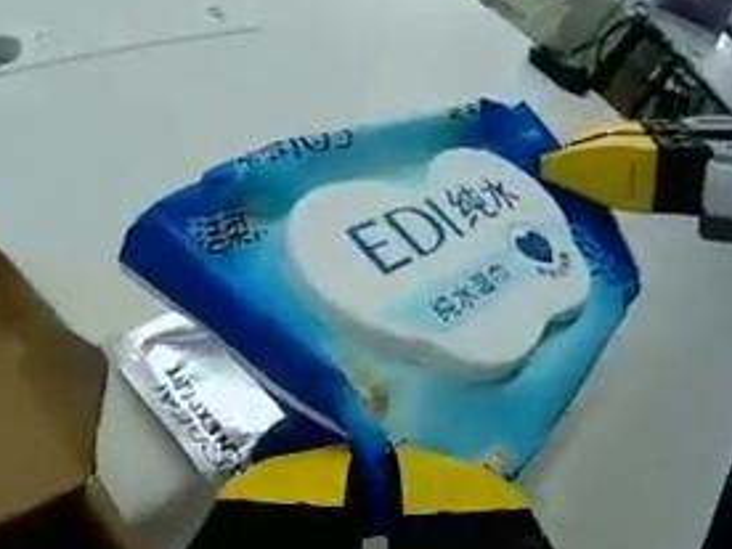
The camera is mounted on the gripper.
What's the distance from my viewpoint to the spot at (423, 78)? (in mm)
543 mm
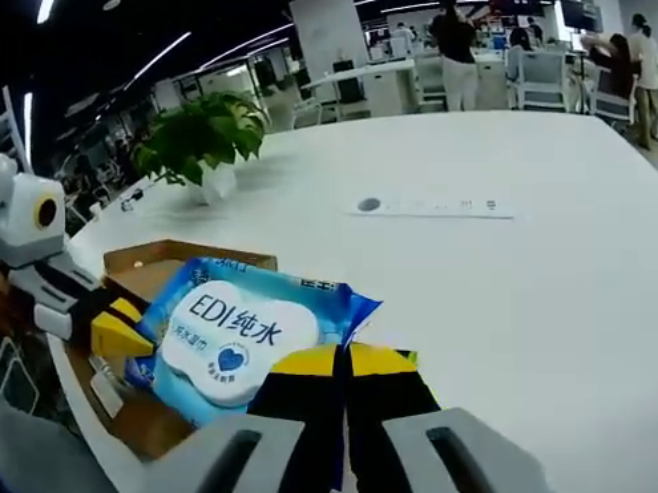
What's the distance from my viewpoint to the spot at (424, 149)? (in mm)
616 mm
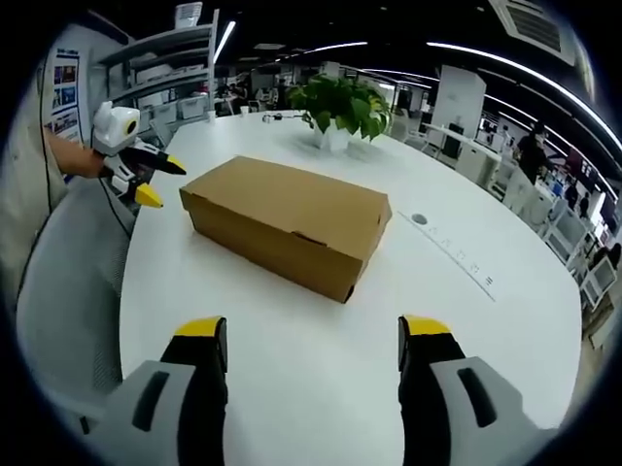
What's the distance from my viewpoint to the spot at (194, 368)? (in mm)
56 mm
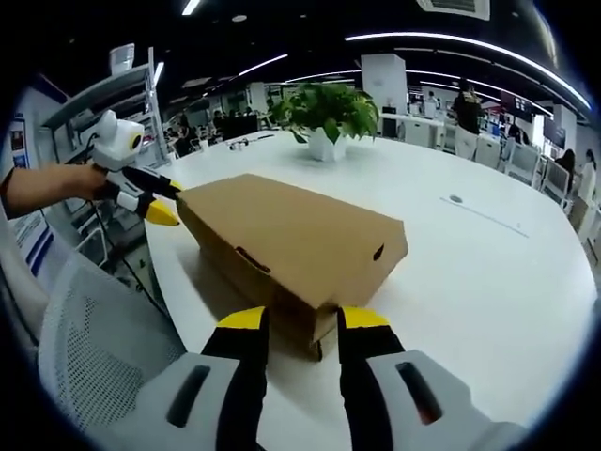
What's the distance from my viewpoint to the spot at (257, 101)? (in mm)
5586 mm
